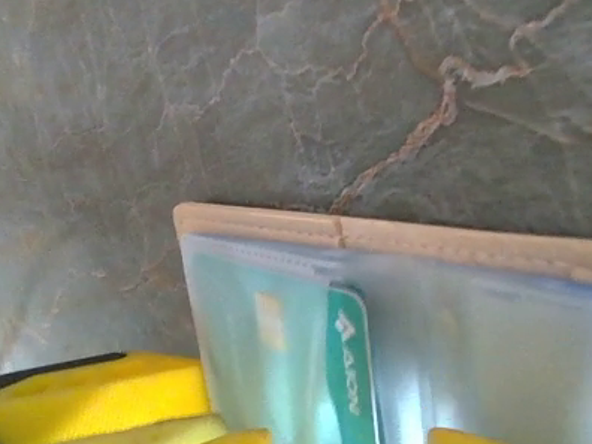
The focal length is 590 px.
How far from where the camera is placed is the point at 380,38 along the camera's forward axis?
0.093 metres

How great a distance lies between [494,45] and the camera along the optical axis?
0.258 ft

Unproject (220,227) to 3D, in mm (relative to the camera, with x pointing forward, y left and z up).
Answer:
(142, 18, -1)

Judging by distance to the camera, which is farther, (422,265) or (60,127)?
(60,127)

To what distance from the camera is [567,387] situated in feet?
0.246

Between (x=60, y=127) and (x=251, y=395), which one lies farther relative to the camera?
(x=60, y=127)

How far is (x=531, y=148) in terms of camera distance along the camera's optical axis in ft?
0.254

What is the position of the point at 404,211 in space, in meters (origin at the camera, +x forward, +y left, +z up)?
(0.098, -0.018, 0.002)

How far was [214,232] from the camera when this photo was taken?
0.473 feet

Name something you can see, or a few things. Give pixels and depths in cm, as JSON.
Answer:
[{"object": "darker teal strip", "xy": [353, 392], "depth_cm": 10.7}]

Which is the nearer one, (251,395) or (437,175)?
(437,175)

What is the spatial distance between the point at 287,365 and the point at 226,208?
3.9cm

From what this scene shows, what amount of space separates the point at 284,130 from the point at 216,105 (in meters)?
0.024

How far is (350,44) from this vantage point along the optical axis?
0.099 m

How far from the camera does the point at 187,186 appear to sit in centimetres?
15.2

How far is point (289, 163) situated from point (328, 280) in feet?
0.084

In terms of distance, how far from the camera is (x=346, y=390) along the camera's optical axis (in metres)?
0.109

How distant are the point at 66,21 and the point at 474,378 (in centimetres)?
16.1
